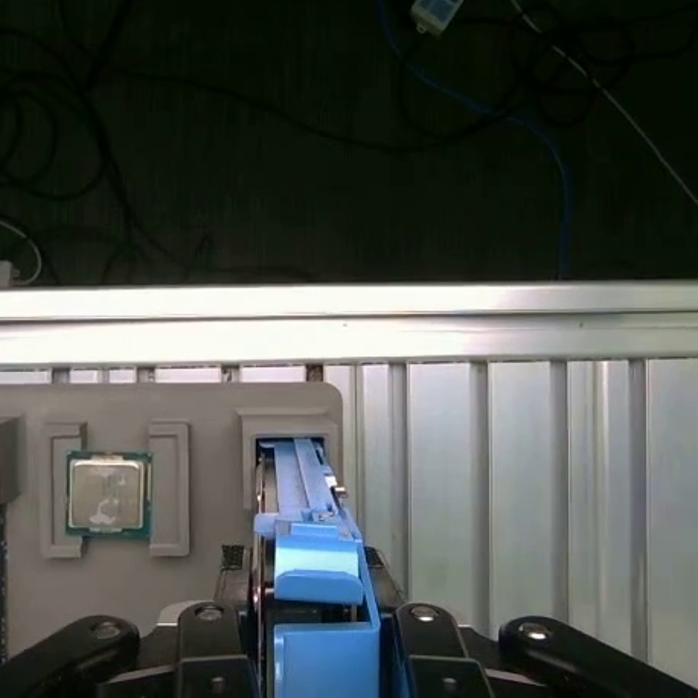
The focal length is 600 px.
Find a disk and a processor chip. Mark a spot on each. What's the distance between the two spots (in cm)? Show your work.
Disk: at (313, 553), depth ≈ 12.8 cm
Processor chip: at (105, 496), depth ≈ 26.4 cm
Offset across the image ≈ 8.4 cm
Depth offset = 26.4 − 12.8 = 13.6 cm
Total distance = √(offset across the image² + depth offset²) = √(8.4² + 13.6²) = 16.0 cm
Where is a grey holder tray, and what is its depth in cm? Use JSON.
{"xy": [192, 409], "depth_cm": 27.9}
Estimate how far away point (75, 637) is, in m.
0.102
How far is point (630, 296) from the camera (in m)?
0.293
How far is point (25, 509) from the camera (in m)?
0.272
